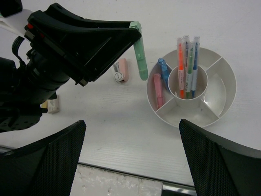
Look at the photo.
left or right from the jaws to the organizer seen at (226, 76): Right
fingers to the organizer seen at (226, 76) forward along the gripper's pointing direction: 13.1 cm
